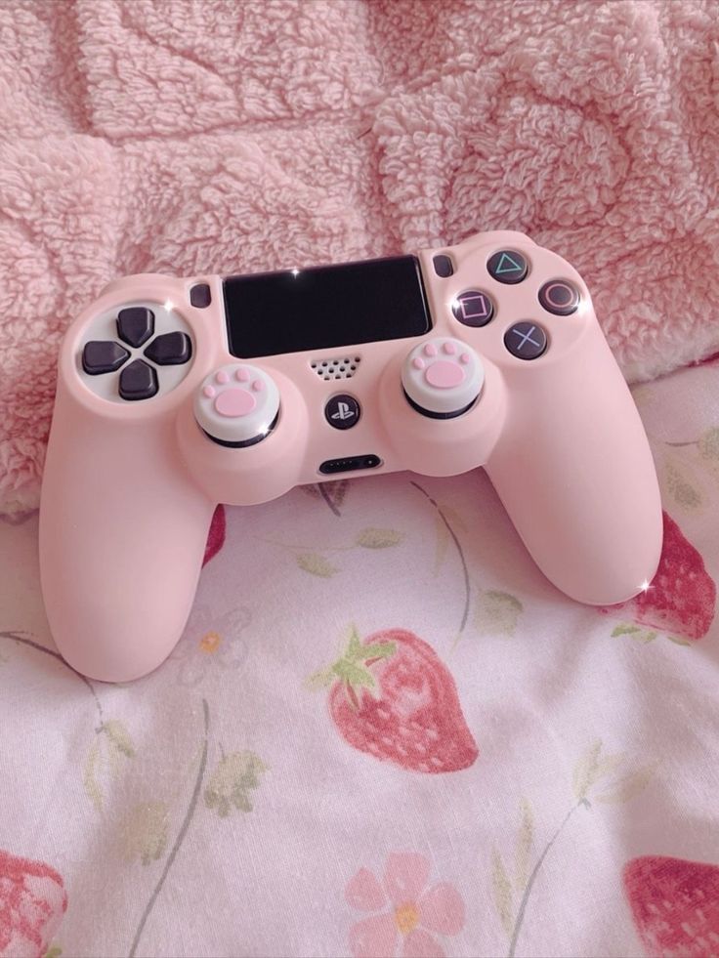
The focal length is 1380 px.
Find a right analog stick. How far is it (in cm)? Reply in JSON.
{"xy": [443, 378], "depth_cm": 35.0}
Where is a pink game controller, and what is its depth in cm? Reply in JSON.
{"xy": [323, 418], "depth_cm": 36.1}
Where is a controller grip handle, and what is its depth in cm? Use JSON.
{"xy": [116, 542], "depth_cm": 35.8}
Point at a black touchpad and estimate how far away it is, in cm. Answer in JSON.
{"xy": [324, 307], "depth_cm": 37.2}
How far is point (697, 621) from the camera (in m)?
0.372
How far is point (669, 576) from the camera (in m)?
0.380
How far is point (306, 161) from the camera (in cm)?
43.3
